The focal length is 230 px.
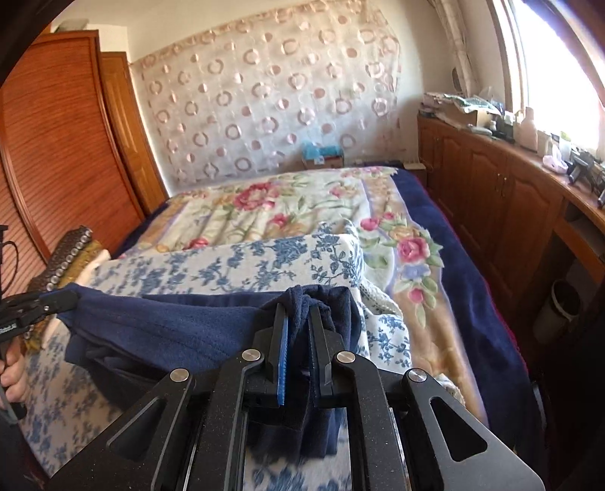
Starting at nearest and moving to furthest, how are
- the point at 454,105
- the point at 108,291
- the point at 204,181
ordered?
the point at 108,291 < the point at 454,105 < the point at 204,181

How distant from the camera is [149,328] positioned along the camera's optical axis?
14.0cm

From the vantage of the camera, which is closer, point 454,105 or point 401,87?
point 454,105

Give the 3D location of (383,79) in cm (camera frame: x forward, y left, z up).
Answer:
(135.3, -67.6, 133.3)

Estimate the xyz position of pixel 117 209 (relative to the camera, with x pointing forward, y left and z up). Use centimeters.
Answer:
(99.2, 99.2, 22.4)

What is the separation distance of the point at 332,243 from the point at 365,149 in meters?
1.736

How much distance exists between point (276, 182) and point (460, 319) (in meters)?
1.071

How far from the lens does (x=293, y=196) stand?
3.498 feet

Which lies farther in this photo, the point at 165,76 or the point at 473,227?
the point at 165,76

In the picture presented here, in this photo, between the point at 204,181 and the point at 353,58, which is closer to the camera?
the point at 353,58

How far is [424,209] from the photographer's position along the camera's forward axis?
807mm

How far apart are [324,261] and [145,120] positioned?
2.354 meters

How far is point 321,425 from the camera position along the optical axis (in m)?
0.106

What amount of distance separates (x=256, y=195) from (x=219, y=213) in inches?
8.11

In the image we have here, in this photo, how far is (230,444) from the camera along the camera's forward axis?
0.039 meters

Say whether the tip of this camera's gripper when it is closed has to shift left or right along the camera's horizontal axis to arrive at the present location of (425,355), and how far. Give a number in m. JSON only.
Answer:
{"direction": "right", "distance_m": 0.259}

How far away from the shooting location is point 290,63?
136.9cm

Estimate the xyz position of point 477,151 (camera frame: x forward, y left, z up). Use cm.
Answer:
(89.9, -98.6, 54.0)

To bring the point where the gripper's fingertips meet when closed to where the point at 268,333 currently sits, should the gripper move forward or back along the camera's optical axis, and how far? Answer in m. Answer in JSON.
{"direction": "back", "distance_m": 0.035}

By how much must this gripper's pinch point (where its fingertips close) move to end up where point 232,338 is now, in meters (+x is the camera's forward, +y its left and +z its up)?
(0.009, 0.042, -0.020)

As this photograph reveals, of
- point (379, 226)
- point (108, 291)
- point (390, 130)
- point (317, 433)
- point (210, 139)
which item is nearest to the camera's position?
point (317, 433)

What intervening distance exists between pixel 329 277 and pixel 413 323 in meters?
0.324

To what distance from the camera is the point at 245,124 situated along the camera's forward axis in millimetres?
1705

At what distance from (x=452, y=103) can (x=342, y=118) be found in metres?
0.896

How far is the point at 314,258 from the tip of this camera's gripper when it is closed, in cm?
16.6

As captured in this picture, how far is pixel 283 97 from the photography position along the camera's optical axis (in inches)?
61.50

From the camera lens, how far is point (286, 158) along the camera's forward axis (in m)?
1.879
